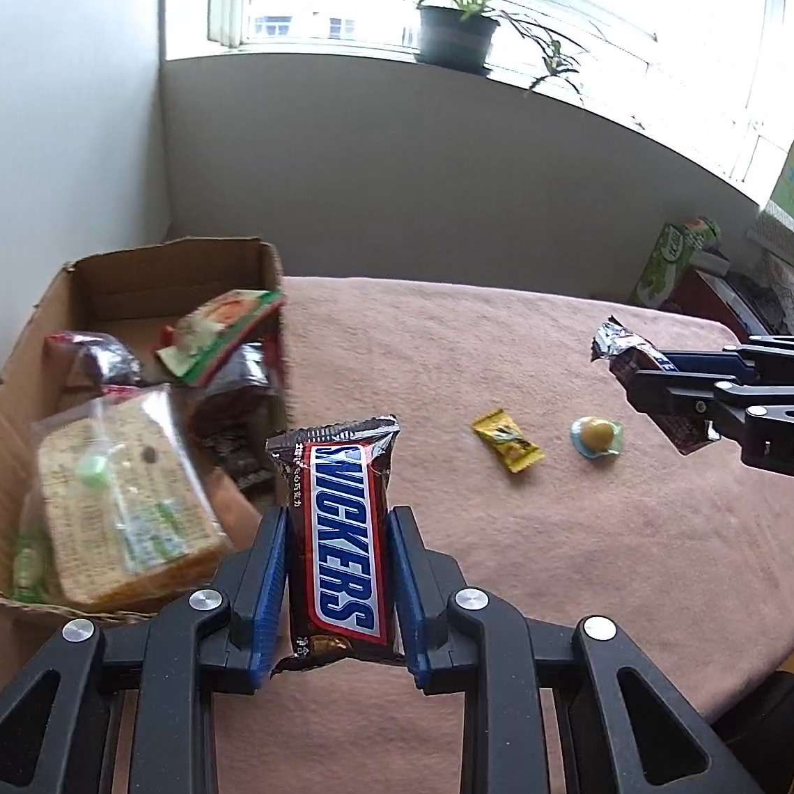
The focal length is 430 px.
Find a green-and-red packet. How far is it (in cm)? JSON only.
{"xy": [221, 336], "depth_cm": 24.1}
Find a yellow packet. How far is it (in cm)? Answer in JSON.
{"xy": [507, 440], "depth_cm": 26.1}
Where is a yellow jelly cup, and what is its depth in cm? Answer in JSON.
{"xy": [595, 437], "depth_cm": 26.3}
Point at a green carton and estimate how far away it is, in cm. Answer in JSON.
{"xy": [674, 259], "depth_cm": 74.7}
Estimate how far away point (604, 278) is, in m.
0.882
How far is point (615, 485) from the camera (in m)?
0.253
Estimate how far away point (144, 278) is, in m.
0.300
